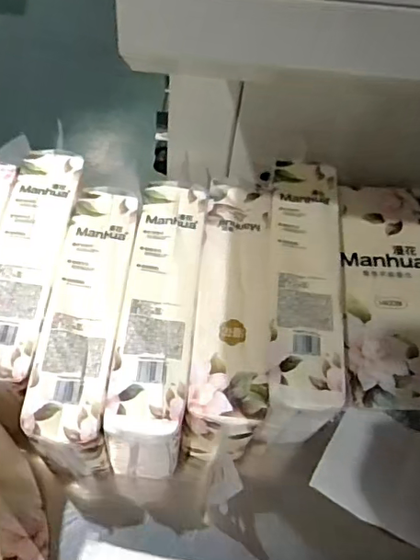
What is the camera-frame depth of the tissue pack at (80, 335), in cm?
69.7
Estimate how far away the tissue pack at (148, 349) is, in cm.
70.1
